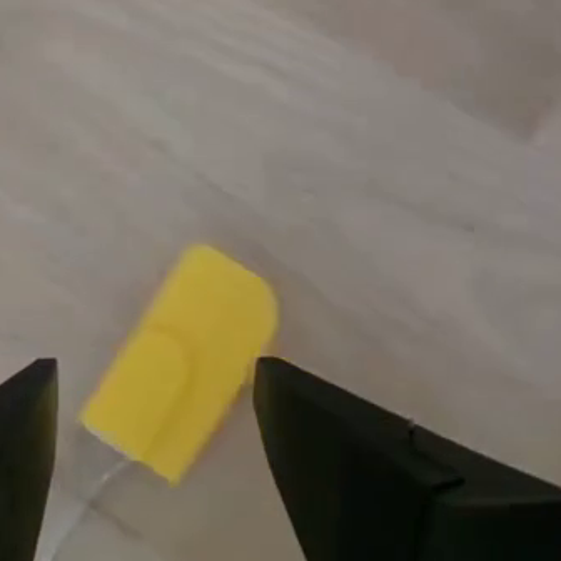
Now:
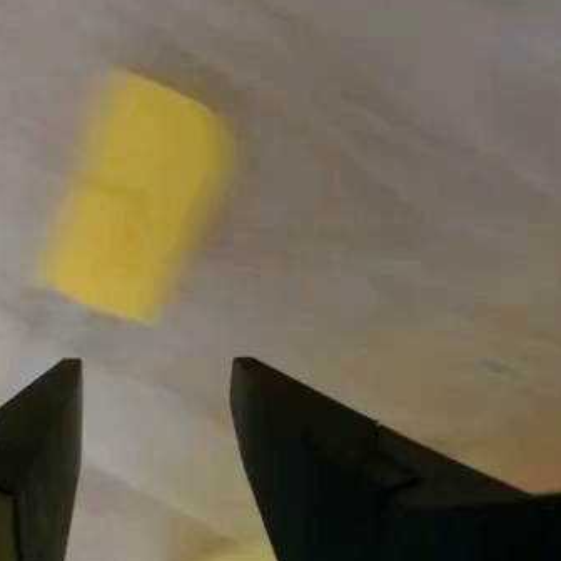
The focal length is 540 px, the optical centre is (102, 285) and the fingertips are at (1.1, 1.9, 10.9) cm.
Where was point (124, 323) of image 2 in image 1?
[157, 477]
